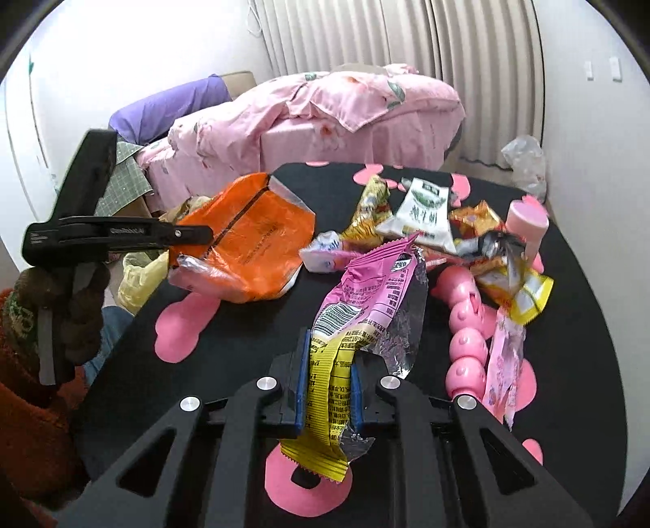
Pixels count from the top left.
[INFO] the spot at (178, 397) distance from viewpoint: 156mm
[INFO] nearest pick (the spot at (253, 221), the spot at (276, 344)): the spot at (276, 344)
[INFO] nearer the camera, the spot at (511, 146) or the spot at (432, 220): the spot at (432, 220)
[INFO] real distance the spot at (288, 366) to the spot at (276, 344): 106mm
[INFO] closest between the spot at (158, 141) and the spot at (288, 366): the spot at (288, 366)
